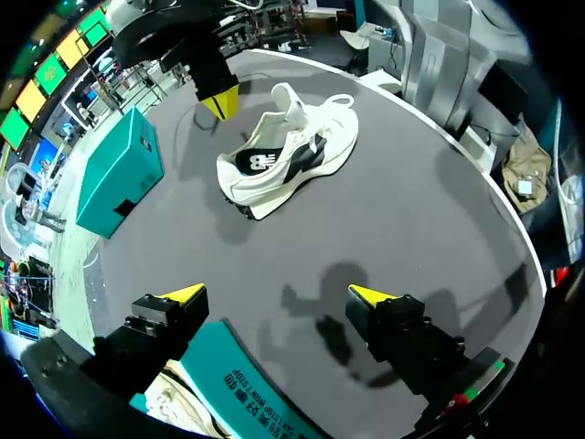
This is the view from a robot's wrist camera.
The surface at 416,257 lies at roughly 257 mm from the camera.
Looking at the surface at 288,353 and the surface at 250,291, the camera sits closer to the surface at 288,353.
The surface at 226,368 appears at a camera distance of 188 mm.
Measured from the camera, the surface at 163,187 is 425 mm away.
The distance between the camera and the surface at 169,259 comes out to 343 mm.
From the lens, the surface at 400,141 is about 341 mm away.
